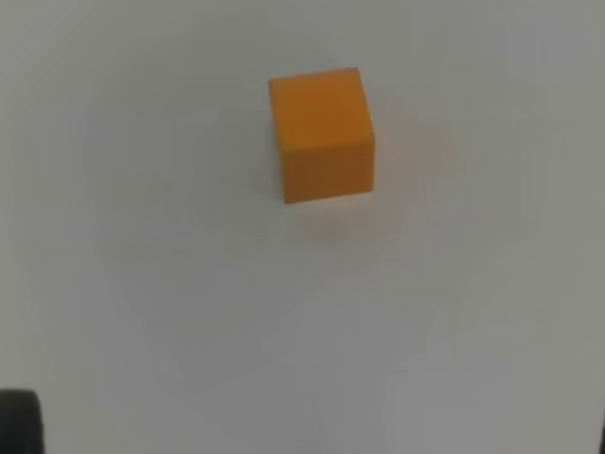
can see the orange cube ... yes
